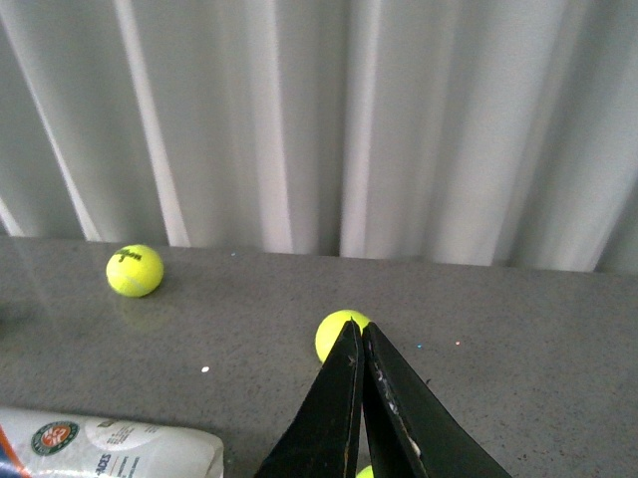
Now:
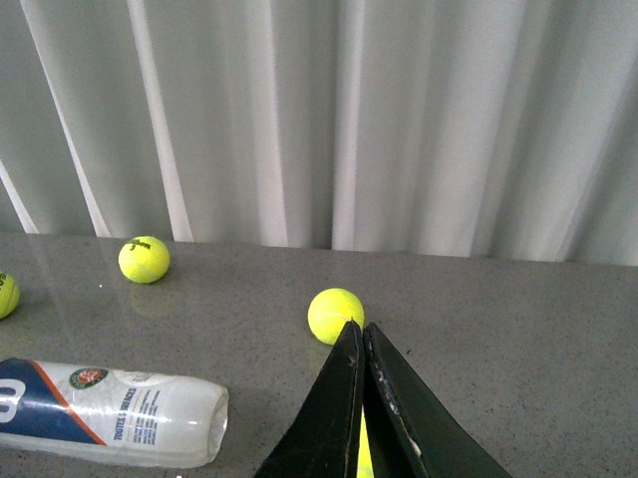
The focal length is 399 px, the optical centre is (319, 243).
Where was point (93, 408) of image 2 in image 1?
[64, 471]
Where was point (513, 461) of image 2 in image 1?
out of view
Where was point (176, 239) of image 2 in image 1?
[172, 244]
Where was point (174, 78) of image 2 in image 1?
[165, 69]
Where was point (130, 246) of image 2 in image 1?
[118, 257]
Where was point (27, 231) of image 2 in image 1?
[11, 234]
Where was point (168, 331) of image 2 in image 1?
[161, 354]
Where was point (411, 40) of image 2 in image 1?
[434, 25]
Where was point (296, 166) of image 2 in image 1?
[302, 167]
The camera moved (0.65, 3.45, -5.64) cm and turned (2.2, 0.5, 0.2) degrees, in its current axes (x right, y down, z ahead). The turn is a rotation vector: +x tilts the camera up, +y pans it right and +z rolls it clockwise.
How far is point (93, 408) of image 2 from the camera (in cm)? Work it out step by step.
Match in image 1: (64, 471)
Lens distortion: small
Without the rotation = (64, 471) rotated by (-2.2, -0.5, -0.2) degrees = (54, 494)
Disparity in y = 494 - 408 = 86 px
Pixels from centre = 494 - 243 = 251 px
Depth = (focal length × move down - pixels from centre × move ahead) / disparity = (399 × 3.45 - 251 × (-5.64)) / 86 = (1376.55 - (-1415.64)) / 86 = 2792.19 / 86 = 32.5 cm
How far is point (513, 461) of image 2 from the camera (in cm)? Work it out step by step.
Match in image 1: out of view, so can't triangulate
Depth ≈ 35.9 cm
